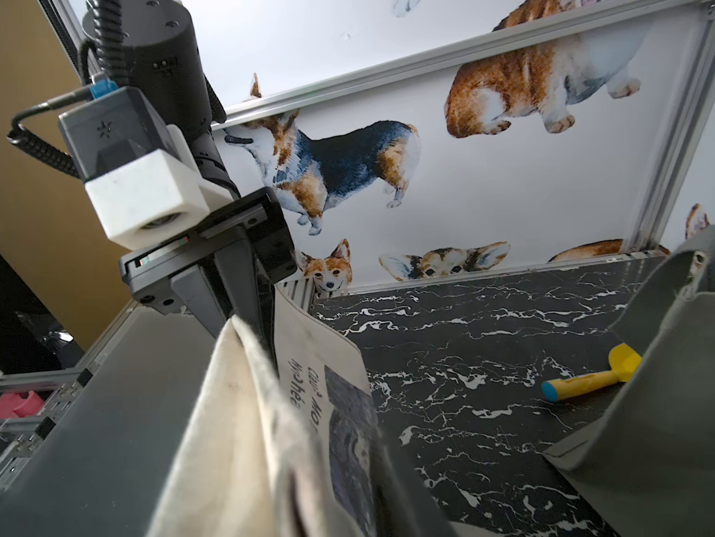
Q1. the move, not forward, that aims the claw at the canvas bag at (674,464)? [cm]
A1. 31.9 cm to the right and 18.9 cm down.

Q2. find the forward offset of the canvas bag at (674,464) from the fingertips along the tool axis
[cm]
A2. 11.6 cm.

